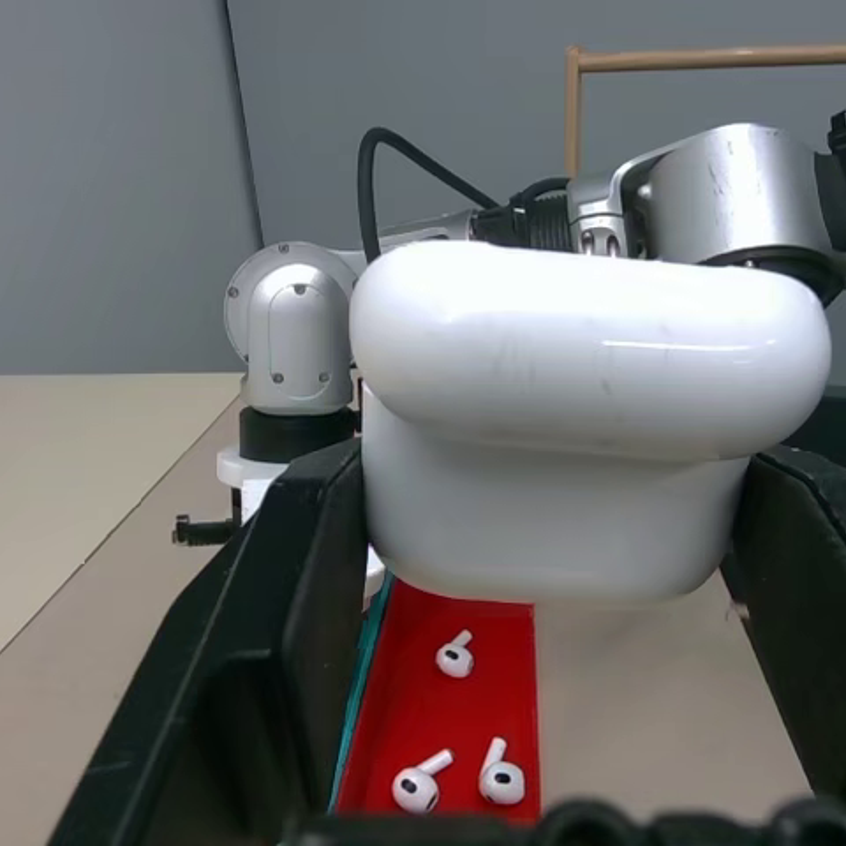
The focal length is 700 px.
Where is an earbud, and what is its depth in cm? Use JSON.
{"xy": [501, 779], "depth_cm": 26.5}
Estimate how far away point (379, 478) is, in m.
0.088
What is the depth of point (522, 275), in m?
0.073
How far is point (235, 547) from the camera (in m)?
0.070
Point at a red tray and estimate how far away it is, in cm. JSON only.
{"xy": [418, 712], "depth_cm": 30.2}
